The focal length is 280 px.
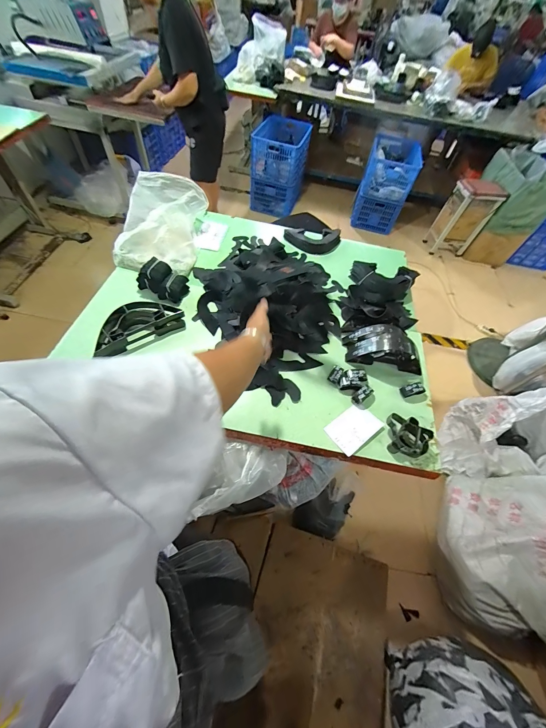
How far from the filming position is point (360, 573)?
3.762ft

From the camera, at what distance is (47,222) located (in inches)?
78.03

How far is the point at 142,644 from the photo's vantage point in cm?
14.9

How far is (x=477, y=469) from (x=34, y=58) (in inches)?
112.04

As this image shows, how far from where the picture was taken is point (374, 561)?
118.9cm

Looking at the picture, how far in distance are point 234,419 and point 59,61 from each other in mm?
1868

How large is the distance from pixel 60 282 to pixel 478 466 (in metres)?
2.930

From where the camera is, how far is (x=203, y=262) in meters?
1.159

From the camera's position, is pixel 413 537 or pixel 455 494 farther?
pixel 413 537

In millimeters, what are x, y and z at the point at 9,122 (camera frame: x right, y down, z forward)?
(-1289, -1183, 1365)

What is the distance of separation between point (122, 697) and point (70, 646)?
41mm

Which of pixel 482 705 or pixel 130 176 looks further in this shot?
pixel 130 176

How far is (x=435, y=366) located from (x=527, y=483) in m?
0.849

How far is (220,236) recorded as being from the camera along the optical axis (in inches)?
48.75

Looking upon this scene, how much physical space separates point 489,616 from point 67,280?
3.016 metres

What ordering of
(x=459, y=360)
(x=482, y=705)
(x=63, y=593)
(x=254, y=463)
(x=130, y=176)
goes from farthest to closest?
(x=130, y=176)
(x=459, y=360)
(x=482, y=705)
(x=254, y=463)
(x=63, y=593)

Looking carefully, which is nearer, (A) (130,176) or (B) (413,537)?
(B) (413,537)

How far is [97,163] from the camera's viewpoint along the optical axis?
6.846 feet

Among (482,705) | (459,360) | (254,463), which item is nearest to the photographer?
(254,463)

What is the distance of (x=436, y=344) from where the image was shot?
198.4cm

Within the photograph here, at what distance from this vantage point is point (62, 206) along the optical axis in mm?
2000

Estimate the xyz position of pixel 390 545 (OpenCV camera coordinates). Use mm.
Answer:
(581, 896, 1381)

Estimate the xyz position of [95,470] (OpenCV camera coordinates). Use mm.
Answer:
(-100, 60, 158)
